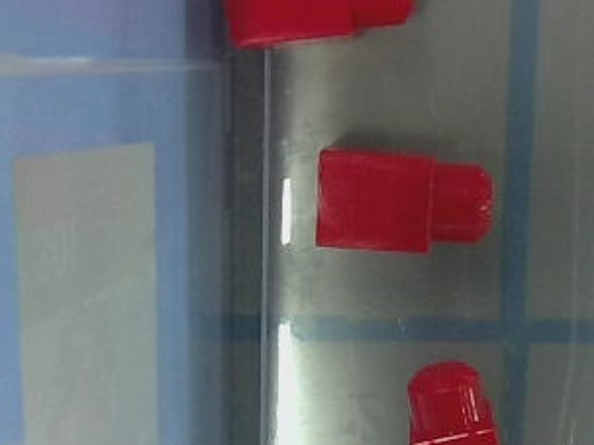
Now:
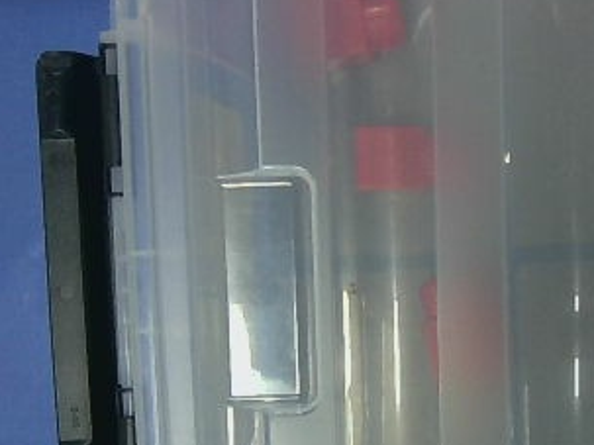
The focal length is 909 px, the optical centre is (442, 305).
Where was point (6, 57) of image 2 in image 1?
out of view
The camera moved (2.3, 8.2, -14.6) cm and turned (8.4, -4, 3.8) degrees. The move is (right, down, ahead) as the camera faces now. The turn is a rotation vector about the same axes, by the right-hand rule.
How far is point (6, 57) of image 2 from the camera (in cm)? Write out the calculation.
Same point in image 1: out of view, so can't triangulate
Depth: about 47.3 cm
